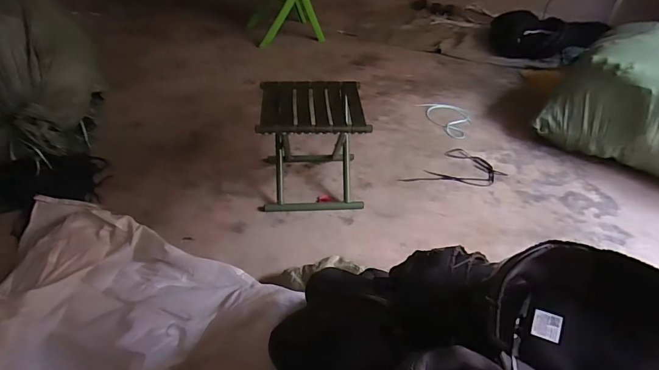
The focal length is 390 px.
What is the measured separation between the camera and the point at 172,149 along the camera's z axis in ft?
5.209

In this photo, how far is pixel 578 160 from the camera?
1.502 metres

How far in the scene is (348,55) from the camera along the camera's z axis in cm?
220.5

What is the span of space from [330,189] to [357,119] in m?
0.311

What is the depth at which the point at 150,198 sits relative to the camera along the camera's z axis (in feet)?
4.003

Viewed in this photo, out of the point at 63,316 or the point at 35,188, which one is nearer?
the point at 63,316

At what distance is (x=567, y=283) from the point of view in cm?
40.0

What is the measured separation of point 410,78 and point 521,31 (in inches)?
36.12

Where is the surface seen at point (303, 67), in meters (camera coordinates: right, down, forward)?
(-0.138, -0.628, 2.086)

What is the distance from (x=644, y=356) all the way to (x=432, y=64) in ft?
6.165

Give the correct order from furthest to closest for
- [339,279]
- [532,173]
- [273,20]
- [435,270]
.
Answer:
[273,20], [532,173], [339,279], [435,270]

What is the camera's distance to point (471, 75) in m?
2.007

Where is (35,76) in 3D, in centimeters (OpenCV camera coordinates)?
(-78.3, -28.9, 104.1)

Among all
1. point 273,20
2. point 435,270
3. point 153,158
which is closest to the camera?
point 435,270

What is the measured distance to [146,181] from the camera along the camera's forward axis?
1.191 meters

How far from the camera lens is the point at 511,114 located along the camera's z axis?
1740 millimetres

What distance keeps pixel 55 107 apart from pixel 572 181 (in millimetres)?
1672

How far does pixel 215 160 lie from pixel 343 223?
0.738 m

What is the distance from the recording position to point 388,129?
62.52 inches

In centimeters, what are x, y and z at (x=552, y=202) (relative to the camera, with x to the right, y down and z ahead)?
(73.4, 5.9, 129.0)

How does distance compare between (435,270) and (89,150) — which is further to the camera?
(89,150)

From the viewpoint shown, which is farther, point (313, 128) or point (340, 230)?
point (340, 230)

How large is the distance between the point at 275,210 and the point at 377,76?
43.07 inches
